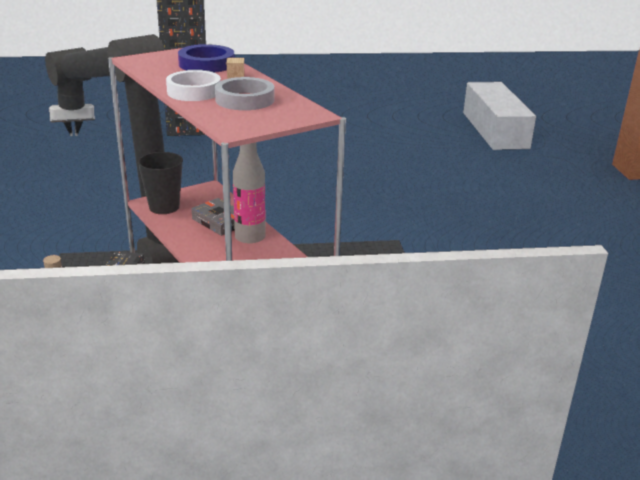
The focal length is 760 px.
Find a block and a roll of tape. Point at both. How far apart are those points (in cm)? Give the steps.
Block: pixel (235, 67), depth ≈ 137.0 cm
Roll of tape: pixel (244, 87), depth ≈ 131.3 cm
Offset across the image ≈ 5.2 cm
Depth offset = 137.0 − 131.3 = 5.7 cm
Straight-line distance = √(offset across the image² + depth offset²) = √(5.2² + 5.7²) = 7.7 cm
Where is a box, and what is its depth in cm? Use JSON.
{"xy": [212, 216], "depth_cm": 151.7}
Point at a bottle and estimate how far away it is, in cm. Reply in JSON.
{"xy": [249, 195], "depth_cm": 143.1}
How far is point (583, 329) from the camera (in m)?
1.049
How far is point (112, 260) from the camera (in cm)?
145.6
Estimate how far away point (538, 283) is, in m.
1.001
